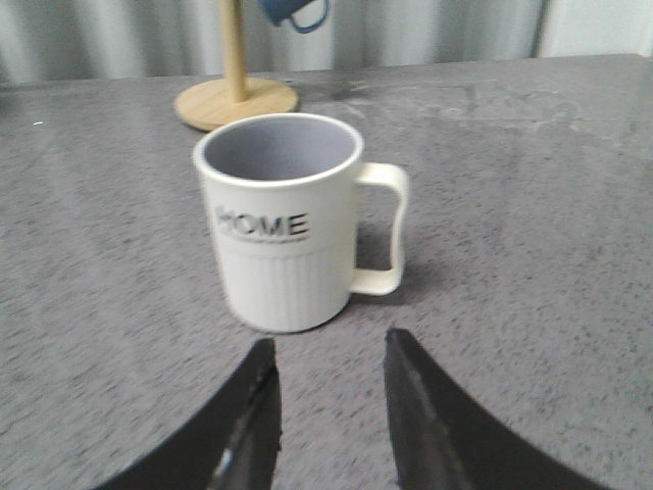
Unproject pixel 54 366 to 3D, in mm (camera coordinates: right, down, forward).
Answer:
(-141, 70, 266)

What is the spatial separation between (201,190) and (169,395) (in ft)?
0.659

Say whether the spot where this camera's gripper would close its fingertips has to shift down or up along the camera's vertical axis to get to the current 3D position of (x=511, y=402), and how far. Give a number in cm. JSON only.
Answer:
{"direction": "down", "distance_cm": 4.9}

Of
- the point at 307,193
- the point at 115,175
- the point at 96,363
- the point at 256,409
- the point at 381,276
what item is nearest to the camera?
the point at 256,409

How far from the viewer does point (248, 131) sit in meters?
0.286

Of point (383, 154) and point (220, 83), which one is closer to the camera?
point (383, 154)

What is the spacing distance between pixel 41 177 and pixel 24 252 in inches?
4.45

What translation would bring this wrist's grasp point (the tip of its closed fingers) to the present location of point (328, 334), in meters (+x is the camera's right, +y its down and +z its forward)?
(0.000, 0.025, 0.166)

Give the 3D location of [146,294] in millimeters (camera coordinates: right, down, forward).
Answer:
(-109, 38, 310)

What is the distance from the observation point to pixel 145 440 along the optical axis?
0.230 meters

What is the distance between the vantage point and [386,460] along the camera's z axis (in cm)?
22.0

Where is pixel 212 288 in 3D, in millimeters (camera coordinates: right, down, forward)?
(-69, 34, 314)

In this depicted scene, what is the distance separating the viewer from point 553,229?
1.174 ft

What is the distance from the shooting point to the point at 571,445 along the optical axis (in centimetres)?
22.4

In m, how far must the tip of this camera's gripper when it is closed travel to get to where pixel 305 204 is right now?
0.125

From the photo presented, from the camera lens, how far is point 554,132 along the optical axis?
0.487 metres

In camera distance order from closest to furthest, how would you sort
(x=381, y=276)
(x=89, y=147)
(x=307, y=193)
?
(x=307, y=193), (x=381, y=276), (x=89, y=147)

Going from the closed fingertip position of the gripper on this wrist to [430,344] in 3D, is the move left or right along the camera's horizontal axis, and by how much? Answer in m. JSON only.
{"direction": "right", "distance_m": 0.055}

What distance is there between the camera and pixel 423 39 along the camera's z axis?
2.262 feet

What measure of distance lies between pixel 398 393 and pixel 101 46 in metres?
0.689

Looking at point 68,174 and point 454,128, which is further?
point 454,128

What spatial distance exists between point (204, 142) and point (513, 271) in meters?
0.205

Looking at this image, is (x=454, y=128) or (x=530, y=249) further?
(x=454, y=128)

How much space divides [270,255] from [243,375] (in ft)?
0.514

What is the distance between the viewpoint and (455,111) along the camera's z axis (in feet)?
1.756

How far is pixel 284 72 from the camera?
652 mm

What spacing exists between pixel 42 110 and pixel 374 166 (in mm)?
464
